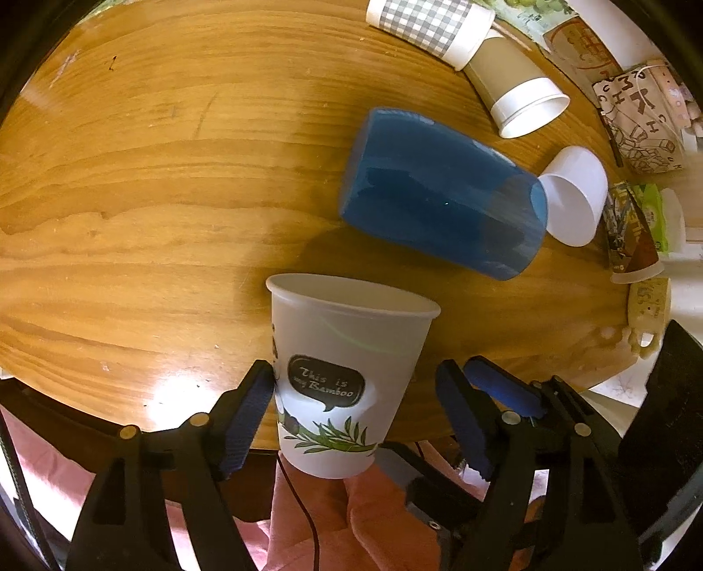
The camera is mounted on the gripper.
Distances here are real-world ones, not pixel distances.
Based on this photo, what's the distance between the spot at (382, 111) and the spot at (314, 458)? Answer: Roughly 15.4 cm.
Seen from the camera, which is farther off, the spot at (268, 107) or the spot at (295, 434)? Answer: The spot at (268, 107) is further.
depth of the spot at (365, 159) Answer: Close to 9.6 cm.
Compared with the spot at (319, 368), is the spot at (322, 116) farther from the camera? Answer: Yes
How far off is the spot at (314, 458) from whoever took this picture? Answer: I'd say 10.3 cm.
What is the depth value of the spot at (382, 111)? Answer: About 9.6 cm.
